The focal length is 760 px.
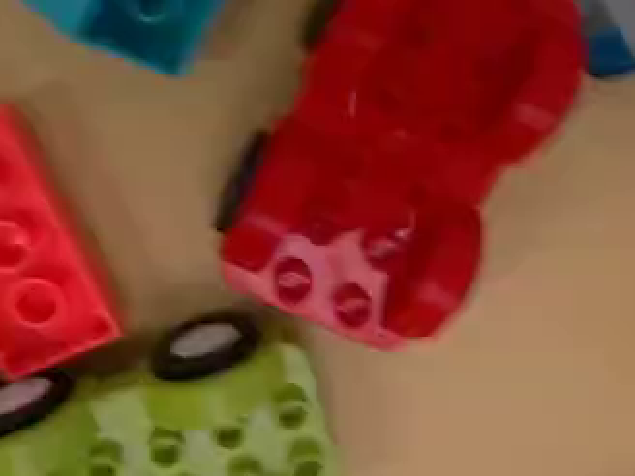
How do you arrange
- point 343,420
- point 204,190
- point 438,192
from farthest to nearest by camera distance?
1. point 343,420
2. point 204,190
3. point 438,192

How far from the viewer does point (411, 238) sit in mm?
176

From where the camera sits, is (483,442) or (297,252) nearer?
(297,252)

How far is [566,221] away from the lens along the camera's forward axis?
8.17 inches

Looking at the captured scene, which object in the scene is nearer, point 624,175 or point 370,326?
point 370,326

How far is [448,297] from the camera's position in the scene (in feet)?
0.58

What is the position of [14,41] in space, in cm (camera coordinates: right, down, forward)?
(-7.4, -4.8, 18.1)

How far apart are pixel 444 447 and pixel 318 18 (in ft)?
0.43

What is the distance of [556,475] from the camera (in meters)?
0.23

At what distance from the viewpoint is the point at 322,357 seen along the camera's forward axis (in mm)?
213

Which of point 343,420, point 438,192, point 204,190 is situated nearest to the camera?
point 438,192

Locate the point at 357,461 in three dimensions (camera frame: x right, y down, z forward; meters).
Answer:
(0.011, 0.064, 0.224)

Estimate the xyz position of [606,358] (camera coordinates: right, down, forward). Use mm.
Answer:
(83, 35, 222)

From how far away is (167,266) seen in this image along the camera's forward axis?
201mm

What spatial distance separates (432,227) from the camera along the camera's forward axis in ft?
0.58

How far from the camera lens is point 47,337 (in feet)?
0.62

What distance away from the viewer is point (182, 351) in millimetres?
190

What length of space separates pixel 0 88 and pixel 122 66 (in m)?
0.03

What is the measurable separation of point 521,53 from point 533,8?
0.035 ft

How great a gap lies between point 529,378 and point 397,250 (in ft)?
0.24

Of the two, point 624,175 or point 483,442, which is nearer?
point 624,175

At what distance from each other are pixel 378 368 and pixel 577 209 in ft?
0.23
